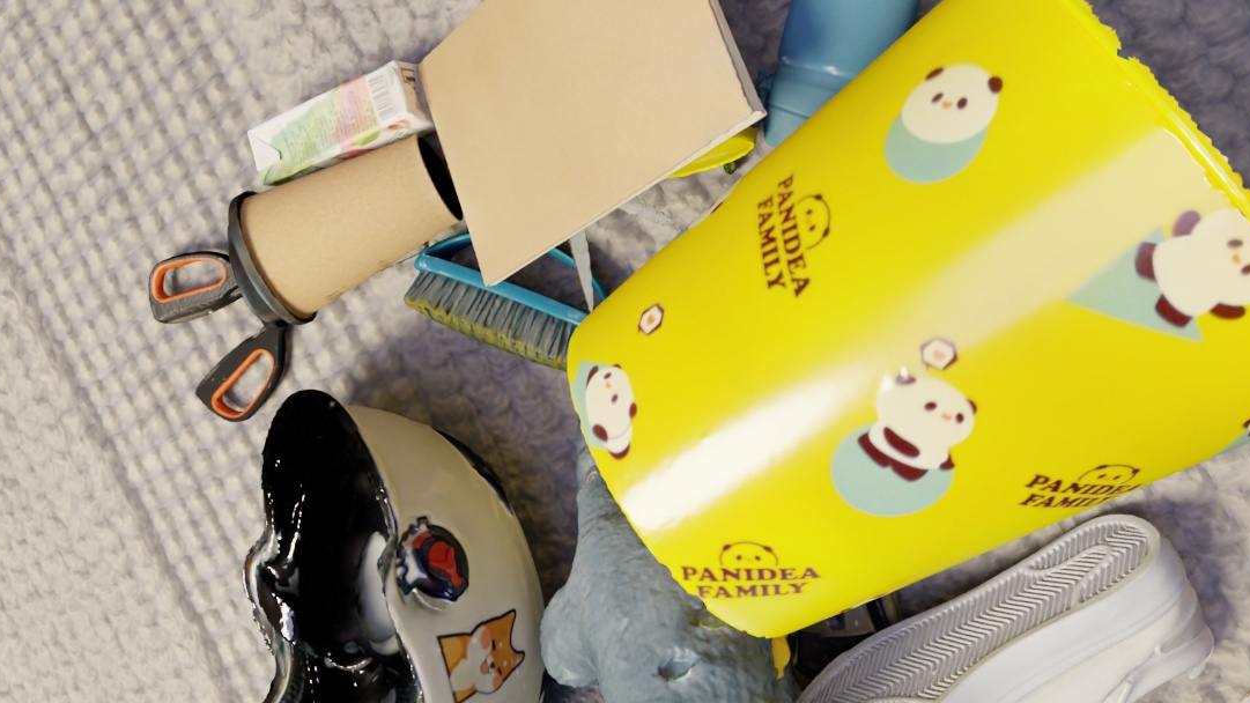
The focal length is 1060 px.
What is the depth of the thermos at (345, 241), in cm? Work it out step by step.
Opposite edges: (236, 279), (459, 201)
True size parallel to the image plane ≈ 14.9 cm
Size in pixels = √((459 − 236)² + (279 − 201)²) = 236 px
Distance = focal length × true size ÷ size in pixels = 1060 × 14.9 ÷ 236 = 66.9 cm
